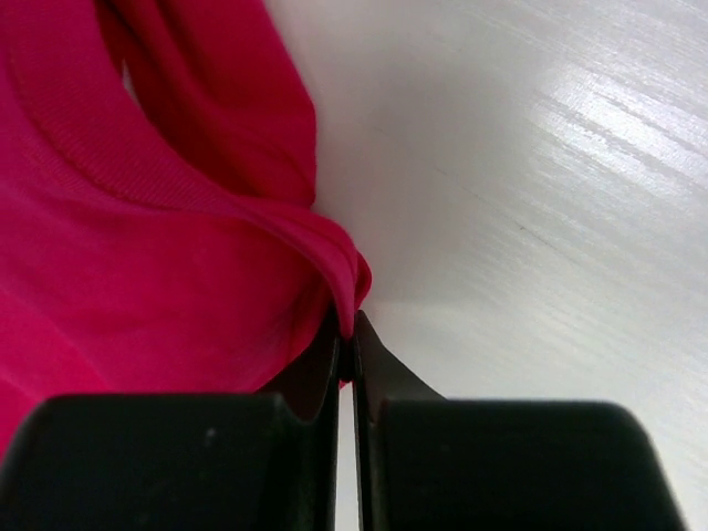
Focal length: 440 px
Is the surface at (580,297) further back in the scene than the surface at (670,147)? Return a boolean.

true

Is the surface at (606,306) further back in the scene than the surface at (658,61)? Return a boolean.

true

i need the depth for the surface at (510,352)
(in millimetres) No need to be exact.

roughly 151 mm

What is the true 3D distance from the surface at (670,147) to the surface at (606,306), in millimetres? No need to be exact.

roughly 49 mm

